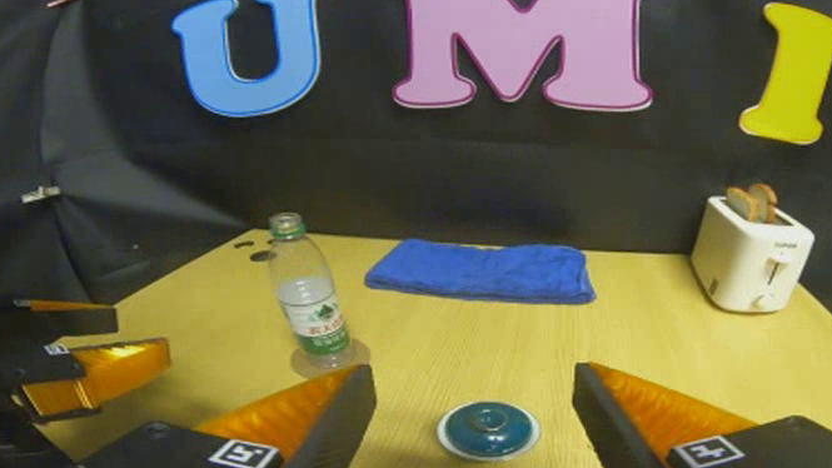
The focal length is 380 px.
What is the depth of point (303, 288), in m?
0.322
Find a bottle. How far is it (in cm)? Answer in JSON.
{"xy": [305, 289], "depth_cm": 32.4}
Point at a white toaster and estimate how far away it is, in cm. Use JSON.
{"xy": [751, 254], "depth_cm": 42.4}
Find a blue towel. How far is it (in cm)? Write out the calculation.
Pixel: (534, 273)
Opposite edges: (375, 266), (587, 276)
Size in the image = √((587 − 375)² + (276 − 266)²) = 212 px
Actual size ≈ 35.8 cm
Distance from the camera = focal length × actual size / size in the image = 380 × 35.8 / 212 = 64.2 cm
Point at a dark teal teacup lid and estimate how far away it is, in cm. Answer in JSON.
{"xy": [489, 429], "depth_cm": 29.9}
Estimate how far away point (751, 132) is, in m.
0.463
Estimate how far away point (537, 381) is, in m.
0.397
